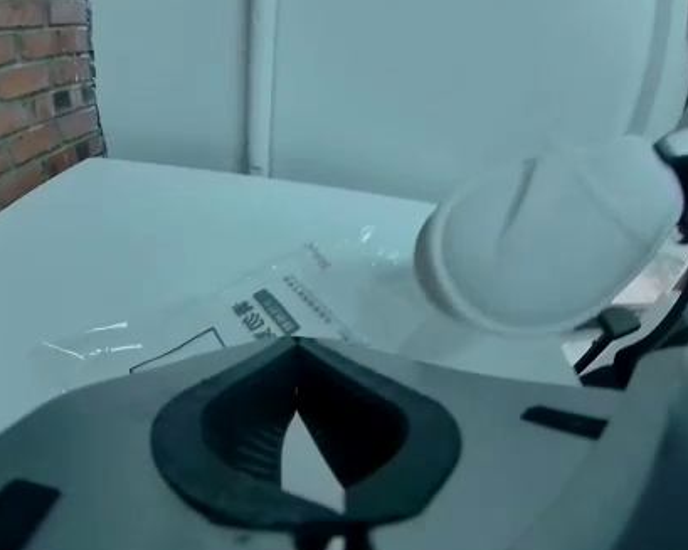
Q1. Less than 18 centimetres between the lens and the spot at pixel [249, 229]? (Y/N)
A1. N

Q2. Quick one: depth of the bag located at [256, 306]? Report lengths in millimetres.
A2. 231 millimetres.

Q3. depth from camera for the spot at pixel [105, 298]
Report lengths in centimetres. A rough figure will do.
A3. Close to 18 centimetres.

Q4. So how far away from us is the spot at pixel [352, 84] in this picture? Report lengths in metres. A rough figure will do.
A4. Maybe 0.37 metres.

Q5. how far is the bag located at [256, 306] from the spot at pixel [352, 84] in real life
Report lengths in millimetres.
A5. Looks like 402 millimetres.

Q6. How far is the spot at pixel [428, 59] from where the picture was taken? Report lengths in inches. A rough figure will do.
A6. The camera is 13 inches from the spot at pixel [428, 59].

